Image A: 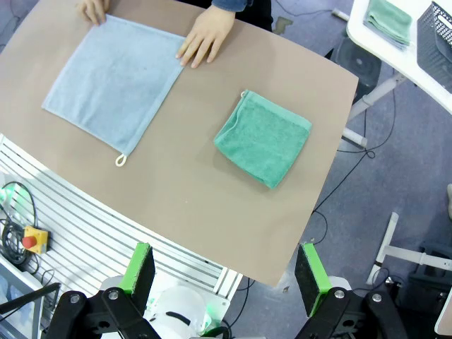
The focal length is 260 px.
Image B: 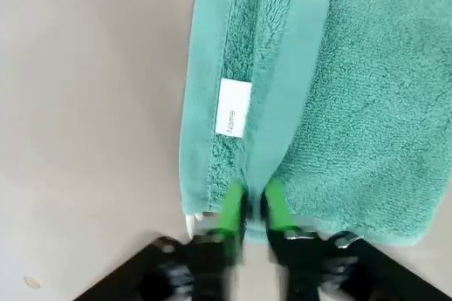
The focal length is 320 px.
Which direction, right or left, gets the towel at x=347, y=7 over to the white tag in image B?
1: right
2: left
2
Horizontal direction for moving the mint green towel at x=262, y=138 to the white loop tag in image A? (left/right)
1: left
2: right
1
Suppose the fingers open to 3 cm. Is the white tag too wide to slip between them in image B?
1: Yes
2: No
2
